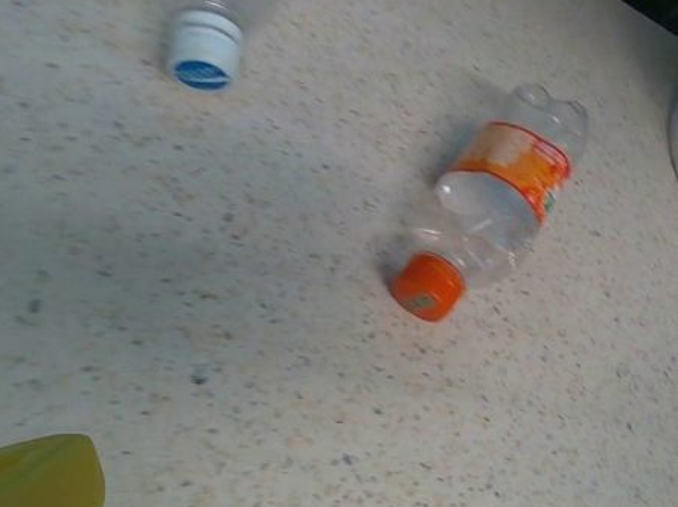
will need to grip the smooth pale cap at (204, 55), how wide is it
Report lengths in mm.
30 mm
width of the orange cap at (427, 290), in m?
0.028 m
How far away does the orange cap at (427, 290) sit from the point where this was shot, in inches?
10.7 in
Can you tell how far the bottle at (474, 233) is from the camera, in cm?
28.2 cm
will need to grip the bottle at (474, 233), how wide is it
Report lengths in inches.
2.2 in
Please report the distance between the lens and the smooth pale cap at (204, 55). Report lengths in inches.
10.0 in
